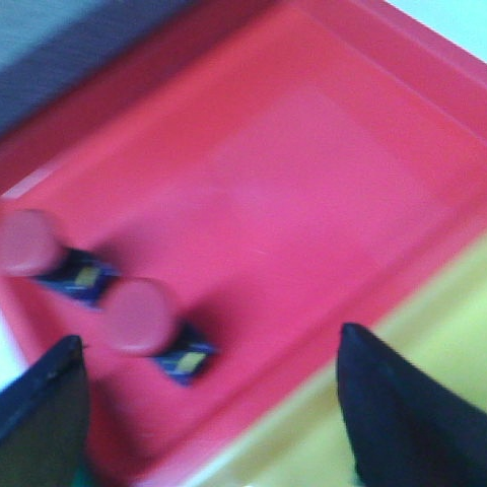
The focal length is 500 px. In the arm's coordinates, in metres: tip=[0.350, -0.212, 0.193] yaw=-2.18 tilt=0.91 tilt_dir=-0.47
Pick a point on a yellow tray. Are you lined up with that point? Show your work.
Yellow tray: at (465, 329)
Spot straight below the gripper: (281, 459)
Offset right in the picture ≈ 0.103 m
Offset up in the picture ≈ 0.060 m
Picture right, in the arm's axes = (cos(yaw), sin(yaw)) = (cos(-2.18), sin(-2.18)) = (-0.572, -0.820)
Picture up, in the arm's axes = (-sin(yaw), cos(yaw)) = (0.820, -0.572)
Move = offset right · picture right + offset up · picture up = 0.103 · (-0.572, -0.820) + 0.060 · (0.820, -0.572) = (-0.010, -0.119) m
New position = tip + move = (0.350, -0.212) + (-0.010, -0.119) = (0.340, -0.331) m
Length of the move = √((-0.010)² + (-0.119)²) = 0.119 m
Lined up (within 0.02 m)? 0.119 ≥ 0.02, so no
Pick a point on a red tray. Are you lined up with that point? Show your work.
Red tray: at (286, 161)
Spot straight below the gripper: (281, 459)
Offset right in the picture ≈ 0.021 m
Offset up in the picture ≈ 0.183 m
Picture right, in the arm's axes = (cos(yaw), sin(yaw)) = (cos(-2.18), sin(-2.18)) = (-0.572, -0.820)
Picture up, in the arm's axes = (-sin(yaw), cos(yaw)) = (0.820, -0.572)
Move = offset right · picture right + offset up · picture up = 0.021 · (-0.572, -0.820) + 0.183 · (0.820, -0.572) = (0.138, -0.122) m
New position = tip + move = (0.350, -0.212) + (0.138, -0.122) = (0.488, -0.334) m
Length of the move = √(0.138² + (-0.122)²) = 0.184 m
Lined up (within 0.02 m)? 0.184 ≥ 0.02, so no
